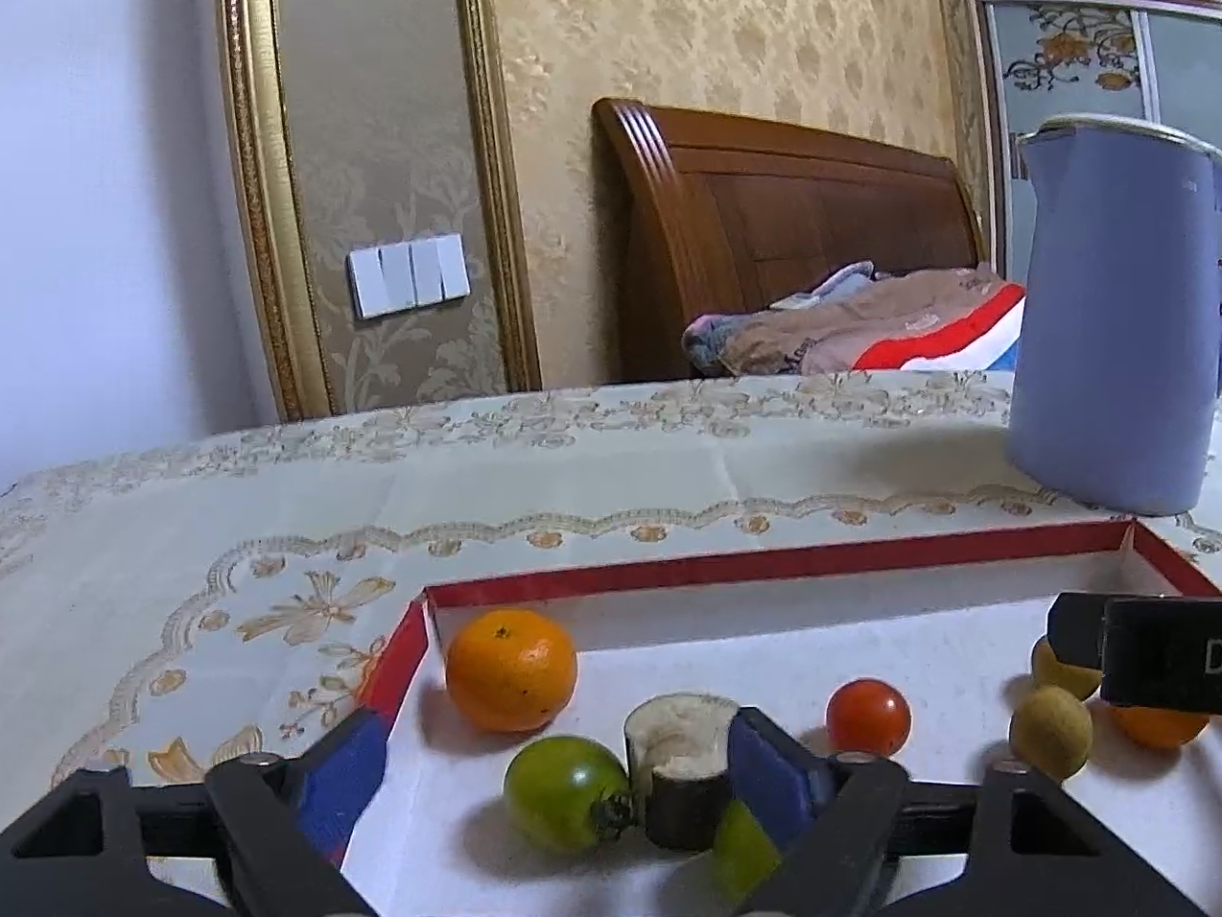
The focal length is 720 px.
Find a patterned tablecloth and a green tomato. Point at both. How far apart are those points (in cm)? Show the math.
Patterned tablecloth: at (182, 525), depth ≈ 44.7 cm
Green tomato: at (566, 793), depth ≈ 18.2 cm
Gap across the image ≈ 27.2 cm
Depth gap = 44.7 - 18.2 = 26.5 cm
Total distance = sqrt(gap across the image^2 + depth gap^2) = sqrt(27.2^2 + 26.5^2) = 38.0 cm
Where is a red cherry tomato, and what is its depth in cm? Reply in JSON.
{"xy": [870, 717], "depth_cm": 19.9}
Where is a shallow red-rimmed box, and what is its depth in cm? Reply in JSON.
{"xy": [758, 568], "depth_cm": 26.5}
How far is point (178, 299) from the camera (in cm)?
79.6
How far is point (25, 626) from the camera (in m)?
0.340
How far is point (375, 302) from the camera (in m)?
0.888
